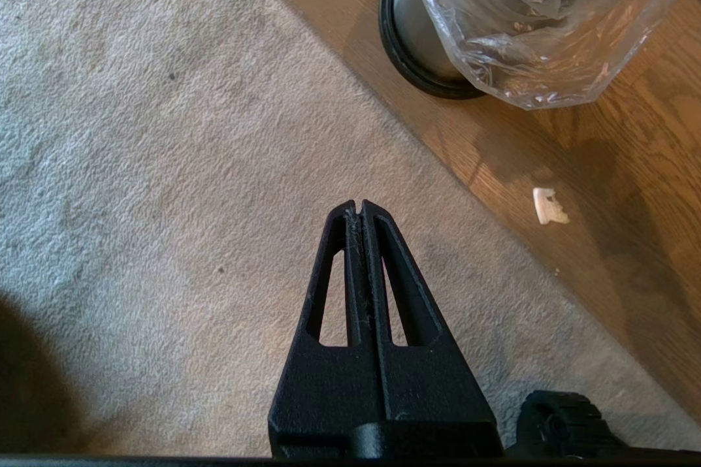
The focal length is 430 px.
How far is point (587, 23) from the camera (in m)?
0.340
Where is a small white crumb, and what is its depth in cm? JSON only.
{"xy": [549, 206], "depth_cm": 61.8}
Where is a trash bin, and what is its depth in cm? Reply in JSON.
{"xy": [420, 48], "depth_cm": 54.2}
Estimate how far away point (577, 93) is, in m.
0.356
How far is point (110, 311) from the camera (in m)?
0.616
